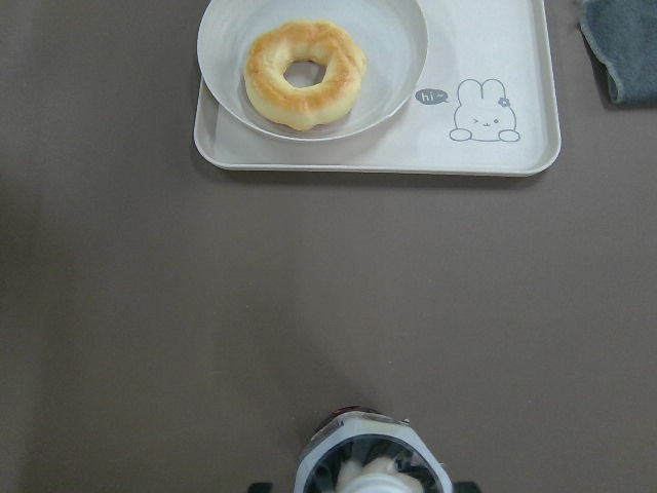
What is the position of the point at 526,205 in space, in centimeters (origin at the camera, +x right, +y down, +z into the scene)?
(16.1, -3.5, 39.0)

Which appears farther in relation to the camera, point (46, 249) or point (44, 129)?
point (44, 129)

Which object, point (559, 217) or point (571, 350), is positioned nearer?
point (571, 350)

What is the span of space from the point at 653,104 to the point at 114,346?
19.42 inches

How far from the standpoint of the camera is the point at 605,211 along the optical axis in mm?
388

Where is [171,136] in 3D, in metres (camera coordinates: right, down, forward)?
(-0.137, -0.099, 0.416)

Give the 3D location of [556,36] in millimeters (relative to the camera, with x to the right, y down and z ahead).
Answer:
(211, -197, 441)

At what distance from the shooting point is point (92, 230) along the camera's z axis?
391 mm

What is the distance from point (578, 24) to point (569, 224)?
204 mm

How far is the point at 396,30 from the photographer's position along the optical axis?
435mm

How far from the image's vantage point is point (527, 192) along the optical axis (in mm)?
394

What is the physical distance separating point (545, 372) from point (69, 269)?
14.79 inches

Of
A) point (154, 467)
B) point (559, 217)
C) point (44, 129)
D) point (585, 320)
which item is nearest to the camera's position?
point (154, 467)

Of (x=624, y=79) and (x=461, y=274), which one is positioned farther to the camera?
(x=624, y=79)

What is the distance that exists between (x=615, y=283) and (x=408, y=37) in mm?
271

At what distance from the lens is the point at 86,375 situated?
35.7 centimetres

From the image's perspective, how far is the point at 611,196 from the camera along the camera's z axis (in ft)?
1.283

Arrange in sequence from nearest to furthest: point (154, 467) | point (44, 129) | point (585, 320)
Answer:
point (154, 467) < point (585, 320) < point (44, 129)

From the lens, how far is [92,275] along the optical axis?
380 millimetres

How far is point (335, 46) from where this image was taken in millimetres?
401

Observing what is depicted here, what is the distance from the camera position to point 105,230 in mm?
391

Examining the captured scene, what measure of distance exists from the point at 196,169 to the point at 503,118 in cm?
26.7

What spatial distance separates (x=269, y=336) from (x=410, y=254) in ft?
0.417
